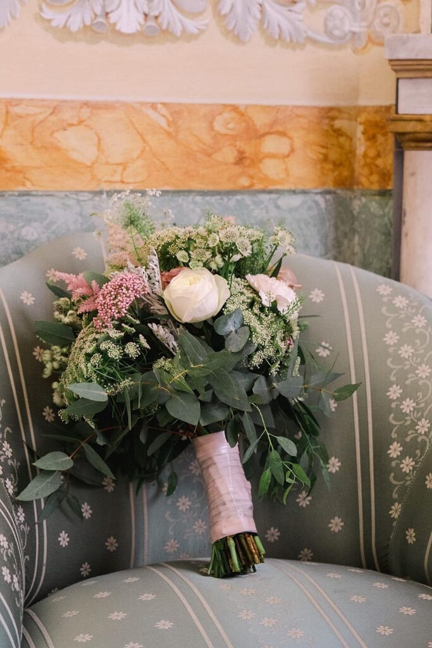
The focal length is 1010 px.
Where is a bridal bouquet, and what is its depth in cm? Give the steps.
Position in the image: (186, 370)
Endpoints: (129, 193), (246, 569)
Apparent span = √((246 - 129)² + (569 - 193)²) = 394 px
Real span ≈ 43.3 cm
Depth = focal length · real span / apparent span = 1010 · 43.3 / 394 = 111.0 cm
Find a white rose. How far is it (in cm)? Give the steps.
Position in the image: (195, 295)
Endpoints: (165, 302), (227, 286)
Apparent span = √((227 - 165)² + (302 - 286)²) = 64 px
Real span ≈ 6.7 cm
Depth = focal length · real span / apparent span = 1010 · 6.7 / 64 = 105.7 cm
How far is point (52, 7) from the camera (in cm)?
134.1
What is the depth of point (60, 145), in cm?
138.4
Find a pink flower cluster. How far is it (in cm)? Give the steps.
Position in the image: (117, 298)
Endpoints: (95, 325), (138, 274)
Apparent span = √((138 - 95)² + (325 - 274)²) = 67 px
Real span ≈ 7.1 cm
Depth = focal length · real span / apparent span = 1010 · 7.1 / 67 = 107.0 cm
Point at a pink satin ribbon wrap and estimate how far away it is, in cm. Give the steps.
Position in the image: (224, 486)
Endpoints: (212, 434), (236, 533)
Apparent span = √((236 - 212)² + (533 - 434)²) = 102 px
Real span ≈ 11.4 cm
Depth = focal length · real span / apparent span = 1010 · 11.4 / 102 = 112.9 cm
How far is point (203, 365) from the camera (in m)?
1.047
